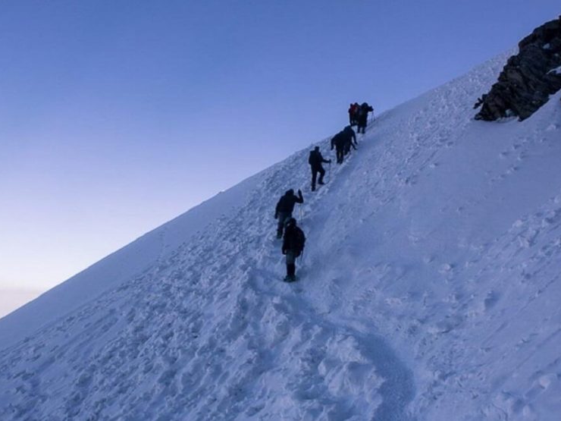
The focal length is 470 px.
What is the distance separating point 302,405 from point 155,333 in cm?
578

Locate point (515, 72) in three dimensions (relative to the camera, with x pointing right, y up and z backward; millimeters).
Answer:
(7757, 4552, -15821)

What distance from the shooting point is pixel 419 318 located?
831 cm

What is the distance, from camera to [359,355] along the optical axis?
7653 millimetres

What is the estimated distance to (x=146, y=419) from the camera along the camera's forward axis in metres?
8.43

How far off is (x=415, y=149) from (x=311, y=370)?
37.3ft

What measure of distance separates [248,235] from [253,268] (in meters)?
3.48

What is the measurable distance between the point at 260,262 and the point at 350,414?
723cm

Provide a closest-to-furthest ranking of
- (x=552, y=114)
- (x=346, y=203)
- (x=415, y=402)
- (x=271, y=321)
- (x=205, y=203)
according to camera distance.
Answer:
(x=415, y=402) < (x=271, y=321) < (x=552, y=114) < (x=346, y=203) < (x=205, y=203)

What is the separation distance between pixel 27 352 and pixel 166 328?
16.0 ft

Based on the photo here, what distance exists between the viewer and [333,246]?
12.7 meters

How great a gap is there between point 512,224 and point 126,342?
9.31m

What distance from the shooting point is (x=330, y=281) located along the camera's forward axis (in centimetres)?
1105

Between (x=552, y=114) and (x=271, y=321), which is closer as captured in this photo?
(x=271, y=321)

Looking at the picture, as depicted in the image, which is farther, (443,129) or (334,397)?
(443,129)

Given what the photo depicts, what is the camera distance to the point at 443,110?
2055 centimetres

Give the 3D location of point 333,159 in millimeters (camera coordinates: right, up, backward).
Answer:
(2428, 2315, -21580)

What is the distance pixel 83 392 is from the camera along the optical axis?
10056mm

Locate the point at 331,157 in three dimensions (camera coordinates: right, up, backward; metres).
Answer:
(2.40, 2.50, -22.31)

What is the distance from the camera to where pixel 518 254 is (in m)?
8.48

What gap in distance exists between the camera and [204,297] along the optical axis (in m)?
12.7

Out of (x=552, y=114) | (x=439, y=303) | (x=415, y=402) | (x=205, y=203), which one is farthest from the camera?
(x=205, y=203)

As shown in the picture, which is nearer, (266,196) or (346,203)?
(346,203)
